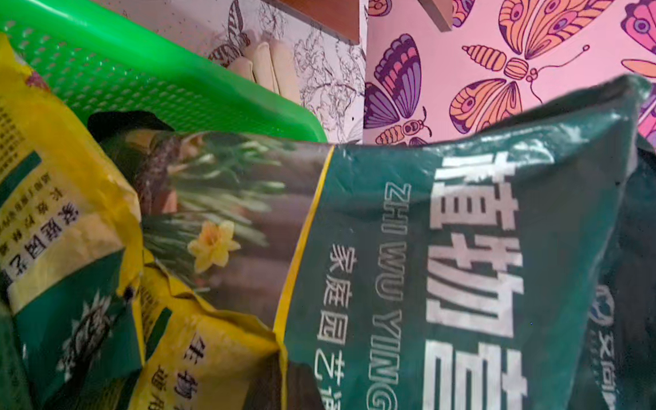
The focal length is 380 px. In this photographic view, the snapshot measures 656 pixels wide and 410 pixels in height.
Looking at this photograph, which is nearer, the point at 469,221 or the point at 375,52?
the point at 469,221

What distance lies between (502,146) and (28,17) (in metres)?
0.198

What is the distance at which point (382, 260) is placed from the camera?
0.492 feet

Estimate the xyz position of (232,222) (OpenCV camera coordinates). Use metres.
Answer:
(-0.041, 0.006, 0.159)

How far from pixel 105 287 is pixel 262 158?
75 millimetres

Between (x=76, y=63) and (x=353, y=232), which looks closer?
(x=353, y=232)

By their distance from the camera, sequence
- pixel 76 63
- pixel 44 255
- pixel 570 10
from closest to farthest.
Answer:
pixel 44 255 < pixel 76 63 < pixel 570 10

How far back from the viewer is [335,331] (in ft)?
0.475

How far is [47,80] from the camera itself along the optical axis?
0.600 feet

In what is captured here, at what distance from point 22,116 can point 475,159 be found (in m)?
0.175

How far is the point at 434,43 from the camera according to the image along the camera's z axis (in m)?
0.690

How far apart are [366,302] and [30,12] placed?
0.173m

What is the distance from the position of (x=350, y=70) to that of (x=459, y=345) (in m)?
0.554

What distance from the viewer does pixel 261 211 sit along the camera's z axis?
0.159 meters

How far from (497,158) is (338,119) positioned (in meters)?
0.465

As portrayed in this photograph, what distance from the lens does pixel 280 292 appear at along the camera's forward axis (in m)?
0.150

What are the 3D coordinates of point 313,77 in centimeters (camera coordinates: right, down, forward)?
(-2.3, -17.0, 52.9)

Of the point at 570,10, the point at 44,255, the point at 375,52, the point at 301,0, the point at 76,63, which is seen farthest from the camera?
the point at 375,52

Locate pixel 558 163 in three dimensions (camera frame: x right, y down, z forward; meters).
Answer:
(0.083, -0.015, 0.150)

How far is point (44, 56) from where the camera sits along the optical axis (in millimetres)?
165

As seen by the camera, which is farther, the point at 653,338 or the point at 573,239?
the point at 653,338

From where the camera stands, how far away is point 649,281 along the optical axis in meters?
0.212

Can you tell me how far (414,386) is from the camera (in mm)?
139
